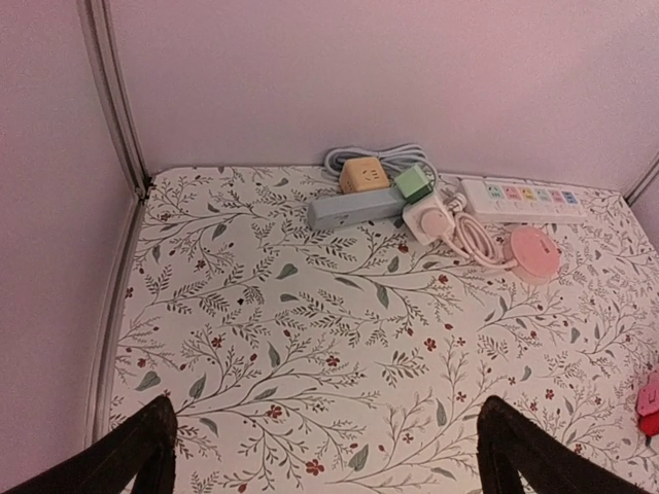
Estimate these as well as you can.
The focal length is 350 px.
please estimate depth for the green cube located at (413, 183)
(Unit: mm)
It's roughly 478 mm from the lens.
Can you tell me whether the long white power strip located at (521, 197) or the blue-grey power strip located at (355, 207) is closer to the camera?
The closer one is the blue-grey power strip.
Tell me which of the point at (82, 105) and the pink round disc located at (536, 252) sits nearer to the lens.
Should be the point at (82, 105).
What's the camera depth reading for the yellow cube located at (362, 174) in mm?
Roughly 508 mm from the viewpoint.
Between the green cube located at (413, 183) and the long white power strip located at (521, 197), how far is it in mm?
Approximately 261 mm.
